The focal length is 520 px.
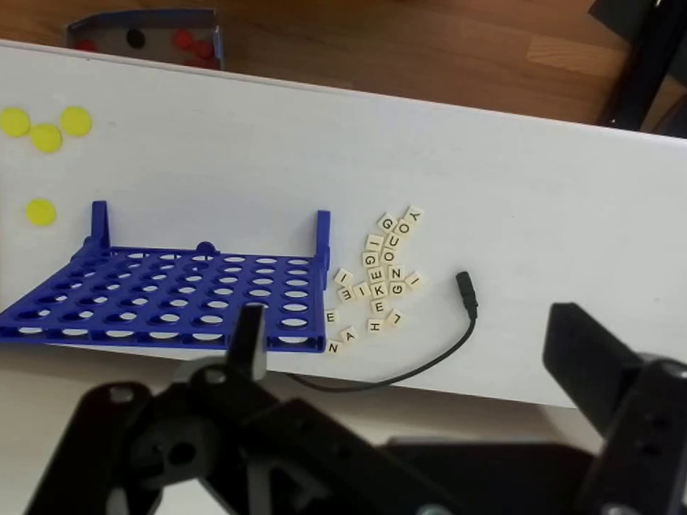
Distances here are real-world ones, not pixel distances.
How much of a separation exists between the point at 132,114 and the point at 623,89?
114.7 centimetres

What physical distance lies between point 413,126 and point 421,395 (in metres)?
0.38

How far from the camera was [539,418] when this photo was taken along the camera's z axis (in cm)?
75.7

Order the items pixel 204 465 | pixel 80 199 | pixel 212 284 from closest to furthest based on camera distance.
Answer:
pixel 204 465 → pixel 212 284 → pixel 80 199

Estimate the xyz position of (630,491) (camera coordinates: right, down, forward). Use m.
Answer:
(0.040, 0.033, 0.077)

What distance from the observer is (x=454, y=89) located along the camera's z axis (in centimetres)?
125.5

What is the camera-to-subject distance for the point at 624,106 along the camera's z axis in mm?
1280

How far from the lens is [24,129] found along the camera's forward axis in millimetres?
572

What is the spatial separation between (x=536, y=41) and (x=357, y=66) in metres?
0.41

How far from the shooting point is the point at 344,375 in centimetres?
69.7

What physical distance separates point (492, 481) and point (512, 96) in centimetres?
130.9

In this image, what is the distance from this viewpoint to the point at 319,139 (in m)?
0.60

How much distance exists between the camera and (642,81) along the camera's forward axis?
4.164 feet

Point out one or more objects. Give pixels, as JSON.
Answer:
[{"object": "black cable", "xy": [467, 293]}]

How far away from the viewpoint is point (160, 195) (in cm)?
60.8

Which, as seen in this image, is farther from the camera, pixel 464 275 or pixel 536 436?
pixel 536 436

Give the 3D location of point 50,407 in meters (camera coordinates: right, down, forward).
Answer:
(-0.355, 0.182, 0.613)

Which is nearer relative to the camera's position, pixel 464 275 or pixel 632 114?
pixel 464 275
